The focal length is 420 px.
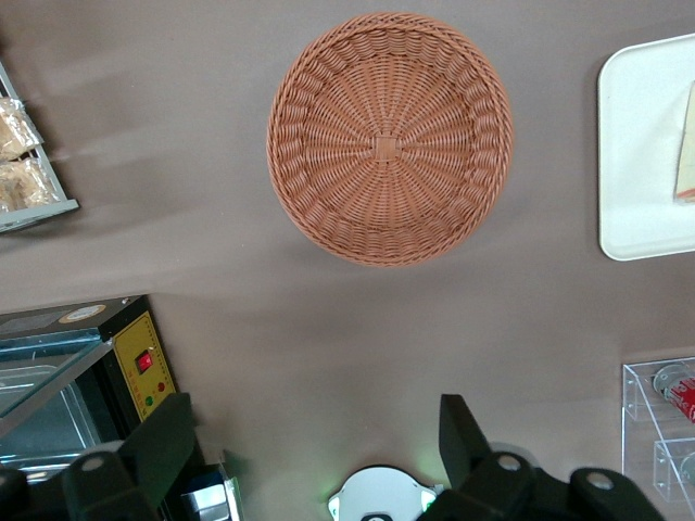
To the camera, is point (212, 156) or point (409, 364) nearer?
point (212, 156)

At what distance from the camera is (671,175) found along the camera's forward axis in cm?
53.7

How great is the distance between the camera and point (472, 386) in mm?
657

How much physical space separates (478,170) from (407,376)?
32.8 cm

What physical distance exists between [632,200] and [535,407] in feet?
1.108

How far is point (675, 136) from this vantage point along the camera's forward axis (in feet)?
1.713

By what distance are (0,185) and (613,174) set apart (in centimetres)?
79.8

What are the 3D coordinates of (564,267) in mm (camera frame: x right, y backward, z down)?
(299, -587, 2)

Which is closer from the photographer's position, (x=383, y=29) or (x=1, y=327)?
(x=383, y=29)

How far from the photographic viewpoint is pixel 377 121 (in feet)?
1.750

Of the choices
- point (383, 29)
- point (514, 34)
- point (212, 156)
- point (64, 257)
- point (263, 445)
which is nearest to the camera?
point (383, 29)

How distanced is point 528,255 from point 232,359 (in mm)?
475

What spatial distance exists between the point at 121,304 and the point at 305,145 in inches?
13.99

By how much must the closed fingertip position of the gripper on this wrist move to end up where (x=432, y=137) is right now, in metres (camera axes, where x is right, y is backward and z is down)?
(0.116, -0.370, -0.216)

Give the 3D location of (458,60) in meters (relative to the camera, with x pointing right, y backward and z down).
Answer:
(0.123, -0.476, -0.234)

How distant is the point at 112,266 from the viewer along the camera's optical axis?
64.1 cm

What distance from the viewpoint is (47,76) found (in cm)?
56.2

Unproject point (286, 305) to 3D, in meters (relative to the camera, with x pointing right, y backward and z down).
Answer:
(-0.097, -0.639, 0.060)

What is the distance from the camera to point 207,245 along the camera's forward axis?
619mm

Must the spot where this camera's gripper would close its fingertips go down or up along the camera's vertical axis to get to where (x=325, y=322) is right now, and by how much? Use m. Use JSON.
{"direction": "down", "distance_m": 0.034}

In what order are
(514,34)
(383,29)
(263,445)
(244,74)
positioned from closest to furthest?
(383,29) < (514,34) < (244,74) < (263,445)

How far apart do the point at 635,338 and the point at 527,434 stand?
0.222 m

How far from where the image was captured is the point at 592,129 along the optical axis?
0.529 metres

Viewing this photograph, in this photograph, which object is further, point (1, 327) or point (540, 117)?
point (1, 327)

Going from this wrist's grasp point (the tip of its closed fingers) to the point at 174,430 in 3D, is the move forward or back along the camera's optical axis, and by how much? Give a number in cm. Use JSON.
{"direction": "back", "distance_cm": 2.9}

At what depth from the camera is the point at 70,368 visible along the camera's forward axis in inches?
18.74

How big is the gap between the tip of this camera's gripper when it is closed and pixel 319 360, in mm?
511
